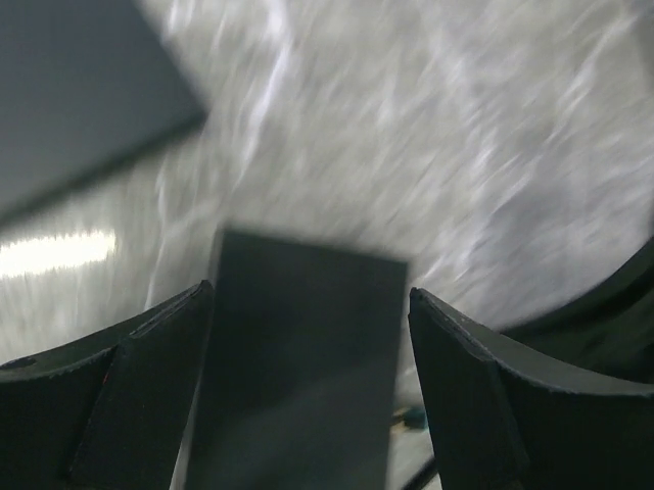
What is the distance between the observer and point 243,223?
19.9 cm

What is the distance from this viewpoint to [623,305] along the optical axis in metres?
0.177

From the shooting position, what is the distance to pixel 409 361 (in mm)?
235

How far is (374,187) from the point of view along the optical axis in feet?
0.766

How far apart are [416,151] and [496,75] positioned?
98 mm

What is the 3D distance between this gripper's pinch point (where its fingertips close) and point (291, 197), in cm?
7.7

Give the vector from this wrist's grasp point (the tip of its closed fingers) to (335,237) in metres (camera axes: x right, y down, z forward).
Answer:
(0.011, -0.023, 0.071)

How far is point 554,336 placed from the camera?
199 mm

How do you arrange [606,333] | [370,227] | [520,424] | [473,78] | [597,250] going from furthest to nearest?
[597,250]
[473,78]
[370,227]
[606,333]
[520,424]

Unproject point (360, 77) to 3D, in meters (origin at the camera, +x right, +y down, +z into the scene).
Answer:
(0.020, -0.100, 0.234)

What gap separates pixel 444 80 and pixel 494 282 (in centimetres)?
13.9

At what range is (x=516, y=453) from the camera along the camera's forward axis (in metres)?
0.066

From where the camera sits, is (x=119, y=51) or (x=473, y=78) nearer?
(x=119, y=51)

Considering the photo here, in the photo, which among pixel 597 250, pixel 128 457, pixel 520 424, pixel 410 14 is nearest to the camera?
pixel 520 424

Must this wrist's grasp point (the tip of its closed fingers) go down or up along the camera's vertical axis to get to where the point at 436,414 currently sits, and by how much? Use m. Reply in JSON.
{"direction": "down", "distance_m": 0.030}

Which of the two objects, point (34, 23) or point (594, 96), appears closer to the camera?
point (34, 23)

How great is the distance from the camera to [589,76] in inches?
13.01

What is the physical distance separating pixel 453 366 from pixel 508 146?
0.766ft

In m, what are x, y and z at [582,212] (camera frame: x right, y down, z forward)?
(0.205, -0.028, 0.316)

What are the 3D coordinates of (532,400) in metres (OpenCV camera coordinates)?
(0.032, 0.024, 0.061)

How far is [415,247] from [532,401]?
0.185 m

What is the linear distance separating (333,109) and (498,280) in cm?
15.8

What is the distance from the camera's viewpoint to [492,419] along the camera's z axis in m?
0.076

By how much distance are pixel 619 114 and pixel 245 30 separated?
331mm

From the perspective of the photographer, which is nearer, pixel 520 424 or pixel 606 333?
pixel 520 424

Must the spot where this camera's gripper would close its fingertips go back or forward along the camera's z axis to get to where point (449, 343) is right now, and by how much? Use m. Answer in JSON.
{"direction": "back", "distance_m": 0.047}

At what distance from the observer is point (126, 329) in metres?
0.098
